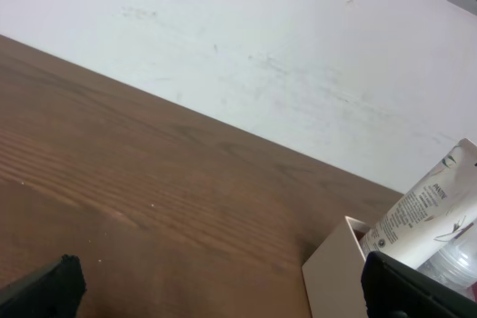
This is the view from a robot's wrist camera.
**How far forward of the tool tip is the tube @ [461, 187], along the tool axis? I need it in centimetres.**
12.3

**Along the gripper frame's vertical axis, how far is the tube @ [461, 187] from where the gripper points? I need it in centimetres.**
down: 4.3

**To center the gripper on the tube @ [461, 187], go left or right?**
right

